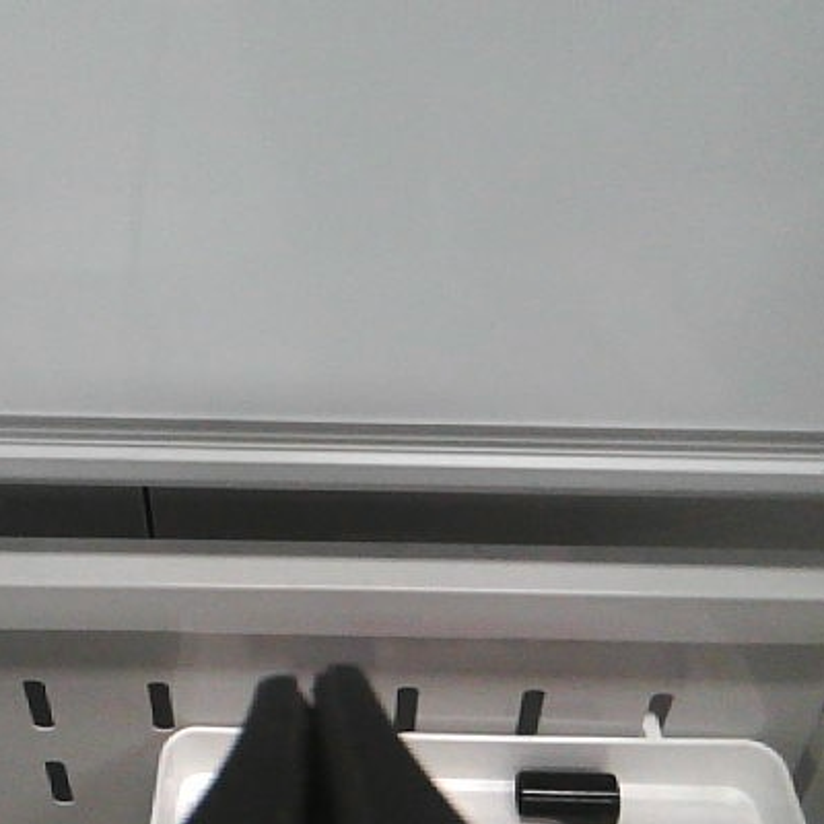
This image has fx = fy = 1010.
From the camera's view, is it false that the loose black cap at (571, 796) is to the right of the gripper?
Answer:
no
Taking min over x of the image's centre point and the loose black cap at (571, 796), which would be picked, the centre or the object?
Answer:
the centre
